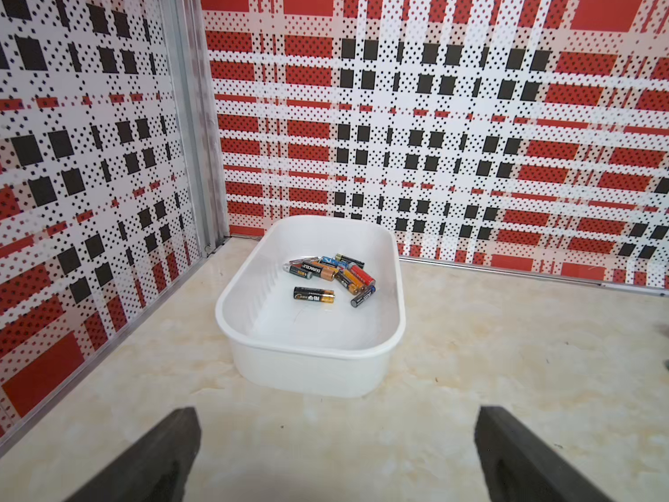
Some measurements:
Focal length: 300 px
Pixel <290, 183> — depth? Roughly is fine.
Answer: approx. 52 centimeters
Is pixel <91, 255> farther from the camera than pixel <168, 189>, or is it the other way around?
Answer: pixel <168, 189>
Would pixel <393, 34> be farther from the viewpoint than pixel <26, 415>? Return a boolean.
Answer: true
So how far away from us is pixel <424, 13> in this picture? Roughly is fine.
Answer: approx. 39 centimeters
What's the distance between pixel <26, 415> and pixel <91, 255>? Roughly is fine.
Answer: approx. 15 centimeters
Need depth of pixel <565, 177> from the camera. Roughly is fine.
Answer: approx. 45 centimeters
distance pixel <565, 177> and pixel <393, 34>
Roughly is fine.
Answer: approx. 32 centimeters
